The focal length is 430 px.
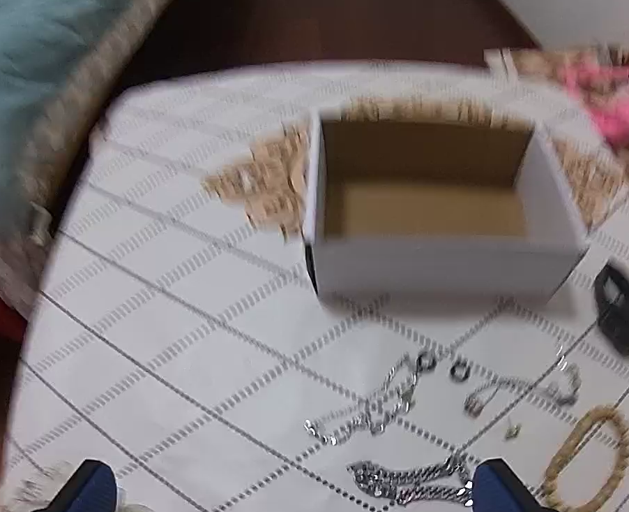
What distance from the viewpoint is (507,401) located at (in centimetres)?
25.4

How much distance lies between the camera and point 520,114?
0.41 metres

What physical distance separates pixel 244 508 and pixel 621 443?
0.27 meters

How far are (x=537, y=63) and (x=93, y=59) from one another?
0.92 meters

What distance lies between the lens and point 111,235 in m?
0.36

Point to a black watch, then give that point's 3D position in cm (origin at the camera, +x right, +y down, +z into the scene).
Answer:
(621, 310), at (22.4, 2.7, 25.2)

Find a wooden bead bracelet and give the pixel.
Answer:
(591, 464)

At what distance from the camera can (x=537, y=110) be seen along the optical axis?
1.378ft

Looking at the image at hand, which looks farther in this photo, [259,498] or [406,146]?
[406,146]

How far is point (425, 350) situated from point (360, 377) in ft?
0.16

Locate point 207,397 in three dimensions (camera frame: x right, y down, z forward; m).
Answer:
(-0.072, 0.094, 0.271)

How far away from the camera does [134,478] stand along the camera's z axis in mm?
240

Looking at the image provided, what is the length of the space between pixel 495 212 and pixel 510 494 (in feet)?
0.95

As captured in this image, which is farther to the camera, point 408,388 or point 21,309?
point 21,309

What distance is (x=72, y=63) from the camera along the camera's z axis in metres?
0.54

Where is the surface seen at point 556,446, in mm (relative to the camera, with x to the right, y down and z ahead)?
(166, 119, 234)

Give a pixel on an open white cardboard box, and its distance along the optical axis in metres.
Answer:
[443,268], 0.265 metres

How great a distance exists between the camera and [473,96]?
432 millimetres

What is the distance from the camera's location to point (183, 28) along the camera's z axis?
153.8 cm

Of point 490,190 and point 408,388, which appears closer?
point 408,388
